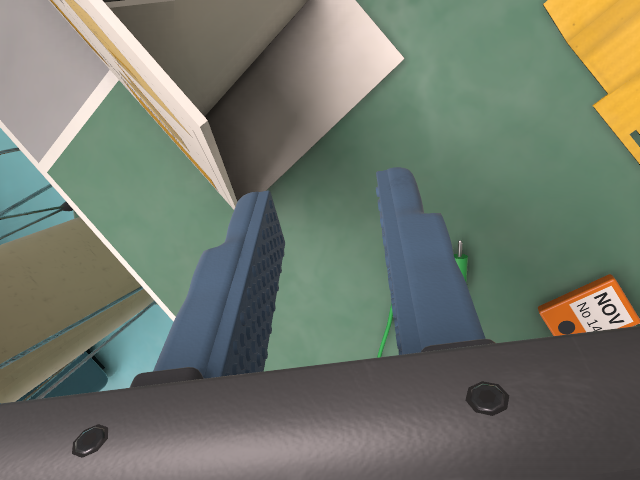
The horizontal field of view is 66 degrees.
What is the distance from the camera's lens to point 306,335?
0.469 metres

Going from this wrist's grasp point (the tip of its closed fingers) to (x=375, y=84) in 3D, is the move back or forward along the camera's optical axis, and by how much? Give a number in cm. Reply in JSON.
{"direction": "forward", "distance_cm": 23.0}

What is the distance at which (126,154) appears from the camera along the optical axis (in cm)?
46.3

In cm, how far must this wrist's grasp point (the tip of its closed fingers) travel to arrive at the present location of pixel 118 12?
14.7

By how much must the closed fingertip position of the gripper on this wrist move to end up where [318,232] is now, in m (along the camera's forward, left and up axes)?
(0.282, 0.004, -0.003)

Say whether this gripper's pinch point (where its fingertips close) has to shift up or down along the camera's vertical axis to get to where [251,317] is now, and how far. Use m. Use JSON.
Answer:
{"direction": "down", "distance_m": 0.027}

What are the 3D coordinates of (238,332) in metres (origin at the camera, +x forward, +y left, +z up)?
(0.100, 0.017, -0.019)

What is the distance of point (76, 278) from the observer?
1.031 meters

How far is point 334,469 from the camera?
0.054m

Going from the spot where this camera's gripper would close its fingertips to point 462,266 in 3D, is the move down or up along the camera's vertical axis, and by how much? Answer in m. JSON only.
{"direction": "down", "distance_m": 0.031}

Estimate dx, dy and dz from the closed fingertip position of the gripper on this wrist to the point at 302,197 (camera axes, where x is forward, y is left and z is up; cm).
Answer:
(27.7, 1.8, 2.7)

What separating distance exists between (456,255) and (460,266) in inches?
0.43

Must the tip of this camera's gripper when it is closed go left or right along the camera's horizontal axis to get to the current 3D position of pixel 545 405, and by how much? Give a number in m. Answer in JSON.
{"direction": "right", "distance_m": 0.023}

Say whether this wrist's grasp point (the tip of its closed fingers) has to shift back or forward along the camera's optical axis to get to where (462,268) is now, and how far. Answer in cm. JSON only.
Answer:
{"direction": "forward", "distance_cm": 24.5}

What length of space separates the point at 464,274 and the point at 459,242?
1.05 inches

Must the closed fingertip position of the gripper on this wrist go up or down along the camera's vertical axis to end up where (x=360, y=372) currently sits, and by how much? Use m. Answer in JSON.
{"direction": "down", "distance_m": 0.027}

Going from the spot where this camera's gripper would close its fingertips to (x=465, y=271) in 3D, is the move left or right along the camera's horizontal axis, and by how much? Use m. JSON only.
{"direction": "right", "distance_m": 0.115}

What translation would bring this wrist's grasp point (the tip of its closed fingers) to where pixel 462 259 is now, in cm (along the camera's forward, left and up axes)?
(24.3, -11.1, -2.5)

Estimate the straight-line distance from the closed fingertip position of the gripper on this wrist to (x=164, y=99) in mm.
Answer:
78
